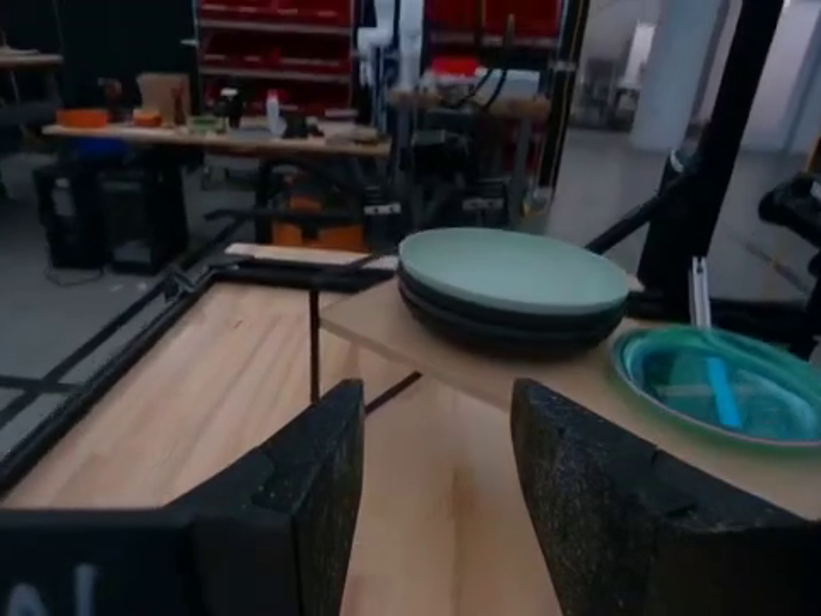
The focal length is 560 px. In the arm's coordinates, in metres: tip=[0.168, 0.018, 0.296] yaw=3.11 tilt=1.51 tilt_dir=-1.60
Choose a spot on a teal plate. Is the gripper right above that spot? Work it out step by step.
Teal plate: at (710, 375)
Where the gripper would land: below the picture
Gap right in the picture ≈ 0.239 m
Gap up in the picture ≈ 0.283 m
Picture right, in the arm's axes = (cos(yaw), sin(yaw)) = (cos(3.11), sin(3.11)) = (-1.000, 0.032)
Picture up, in the arm's axes = (-sin(yaw), cos(yaw)) = (-0.032, -1.000)
Move = gap right · picture right + gap up · picture up = 0.239 · (-1.000, 0.032) + 0.283 · (-0.032, -1.000) = (-0.248, -0.275) m
New position = tip + move = (0.168, 0.018) + (-0.248, -0.275) = (-0.080, -0.257) m
Distance to move = √((-0.248)² + (-0.275)²) = 0.370 m
Lined up (within 0.02 m)? 0.370 ≥ 0.02, so no
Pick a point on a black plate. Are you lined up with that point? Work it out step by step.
Black plate: at (483, 336)
Where the gripper would land: below the picture
Gap right in the picture ≈ 0.059 m
Gap up in the picture ≈ 0.289 m
Picture right, in the arm's axes = (cos(yaw), sin(yaw)) = (cos(3.11), sin(3.11)) = (-1.000, 0.032)
Picture up, in the arm's axes = (-sin(yaw), cos(yaw)) = (-0.032, -1.000)
Move = gap right · picture right + gap up · picture up = 0.059 · (-1.000, 0.032) + 0.289 · (-0.032, -1.000) = (-0.068, -0.287) m
New position = tip + move = (0.168, 0.018) + (-0.068, -0.287) = (0.100, -0.269) m
Distance to move = √((-0.068)² + (-0.287)²) = 0.295 m
Lined up (within 0.02 m)? 0.295 ≥ 0.02, so no
